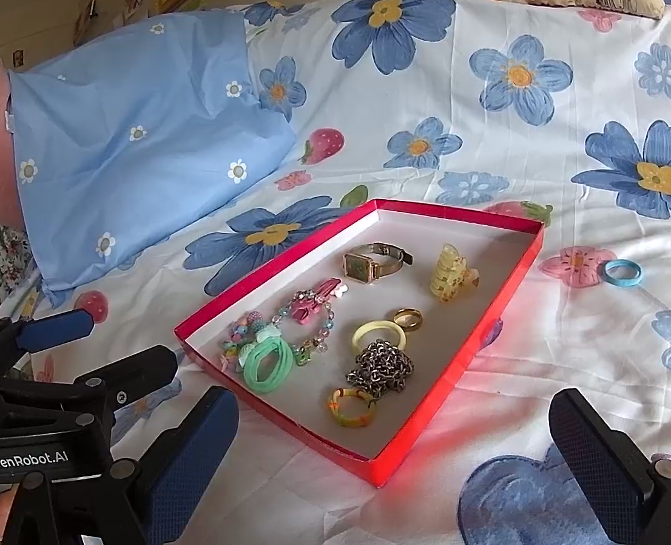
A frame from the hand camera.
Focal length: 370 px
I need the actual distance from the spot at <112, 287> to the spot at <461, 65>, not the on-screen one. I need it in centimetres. About 70.1 cm
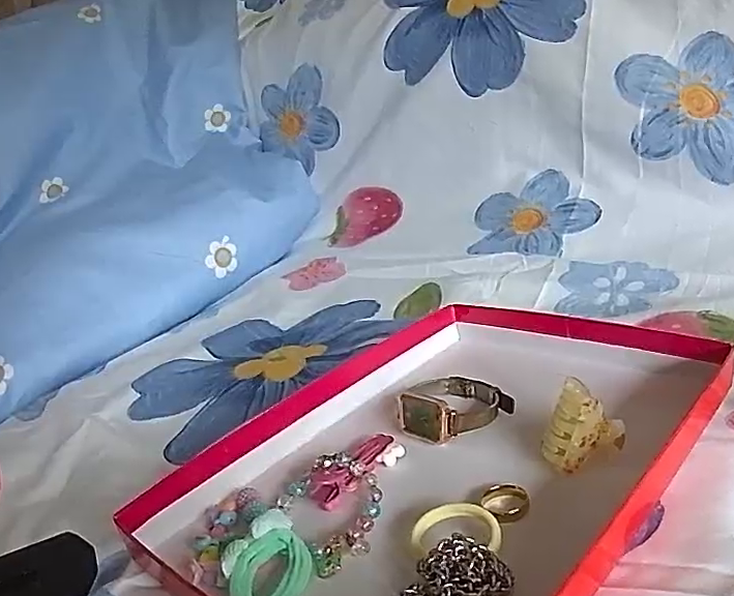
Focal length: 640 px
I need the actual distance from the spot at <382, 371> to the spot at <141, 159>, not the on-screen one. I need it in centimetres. About 67.2 cm
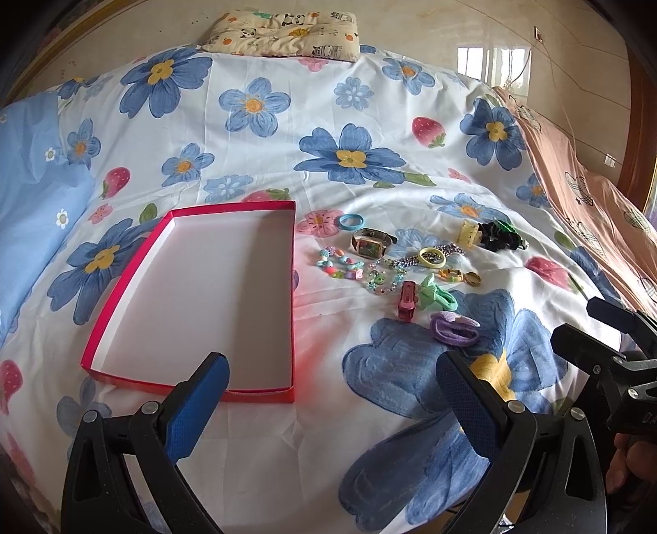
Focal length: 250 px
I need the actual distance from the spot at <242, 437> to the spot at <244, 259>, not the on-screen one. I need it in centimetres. About 21.3 cm
